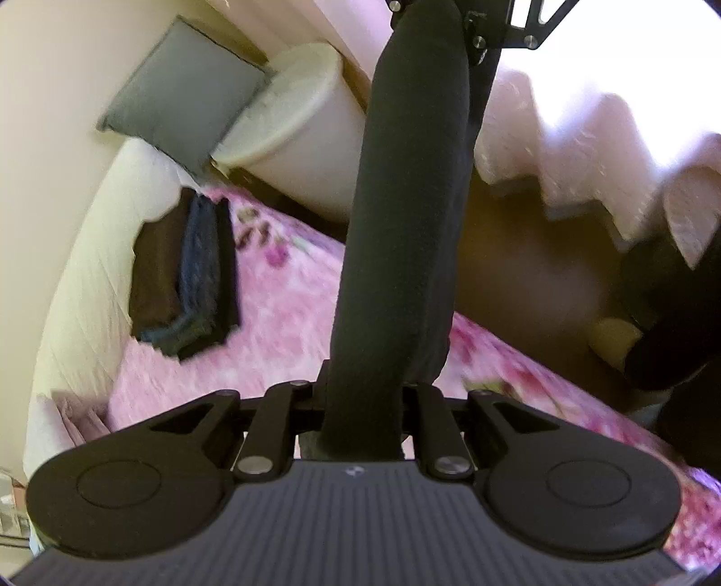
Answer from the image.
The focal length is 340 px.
Check if the grey cushion at (180, 90) is closer to camera than the dark garment at (406, 217).
no
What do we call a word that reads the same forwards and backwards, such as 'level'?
A word that reads the same in both directions is called a palindrome.
Does the camera see pixel (524, 361) from a shorter distance than pixel (567, 331)?
yes
please estimate depth for the white bin at (307, 149)
A rough figure will do.
811 millimeters
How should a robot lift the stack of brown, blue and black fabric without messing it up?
It should support the whole stack from underneath and keep it level so the folds stay in place.
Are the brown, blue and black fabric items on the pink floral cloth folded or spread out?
They are folded and stacked together.
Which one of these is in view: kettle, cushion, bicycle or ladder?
Cushion
